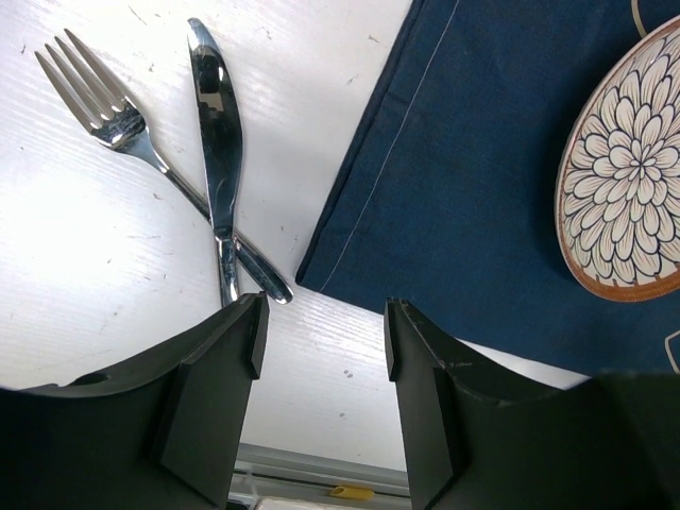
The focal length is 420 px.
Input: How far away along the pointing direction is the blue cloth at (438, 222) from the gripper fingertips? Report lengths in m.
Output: 0.124m in the pointing direction.
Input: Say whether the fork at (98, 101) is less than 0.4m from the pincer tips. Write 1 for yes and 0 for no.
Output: 1
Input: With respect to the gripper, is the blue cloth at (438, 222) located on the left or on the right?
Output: Hmm, right.
